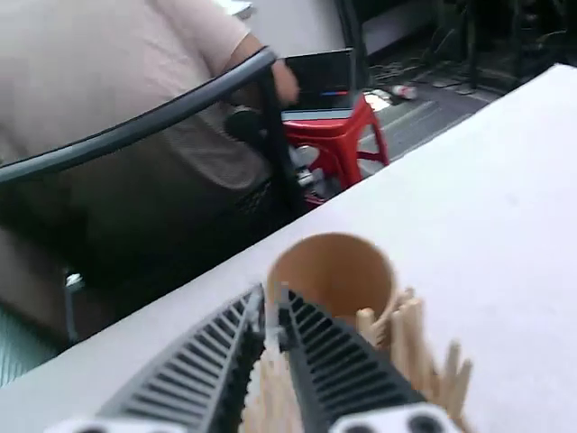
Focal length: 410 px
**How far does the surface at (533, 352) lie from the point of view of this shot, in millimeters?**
361 millimeters.

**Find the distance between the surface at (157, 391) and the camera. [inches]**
3.4 inches.

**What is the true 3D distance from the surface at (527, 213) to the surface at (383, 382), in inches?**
18.3 inches.

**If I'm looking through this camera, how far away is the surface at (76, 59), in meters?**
0.580 meters.

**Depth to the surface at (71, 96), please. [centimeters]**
58.8 centimeters.

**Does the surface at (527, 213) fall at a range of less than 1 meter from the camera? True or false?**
True.

